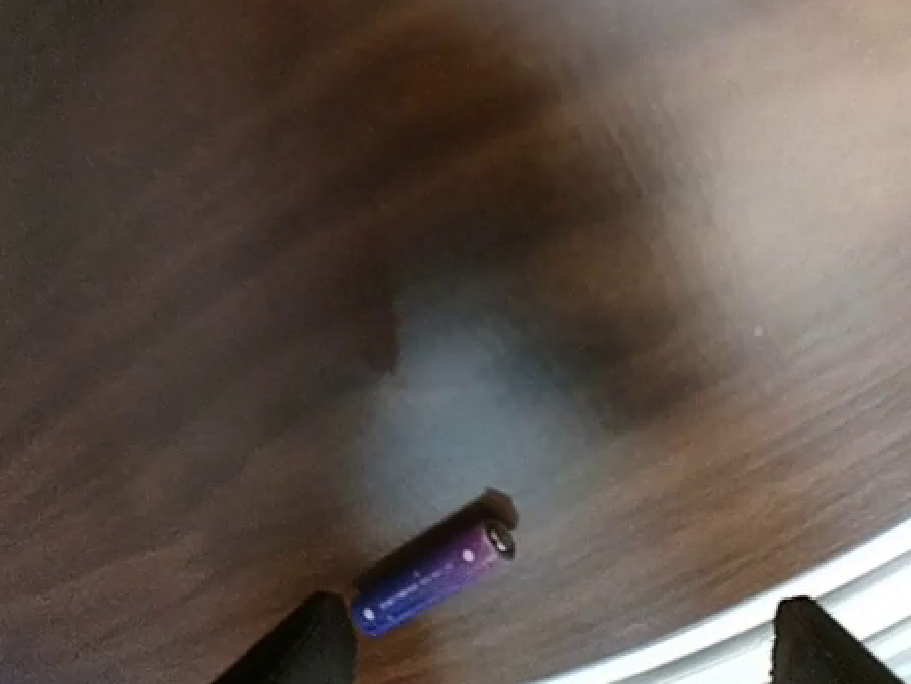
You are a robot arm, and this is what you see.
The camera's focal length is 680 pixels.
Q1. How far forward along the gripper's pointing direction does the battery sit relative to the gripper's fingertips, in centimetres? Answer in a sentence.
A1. The axial distance from the jaws to the battery is 3.1 cm.

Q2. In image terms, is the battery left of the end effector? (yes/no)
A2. yes

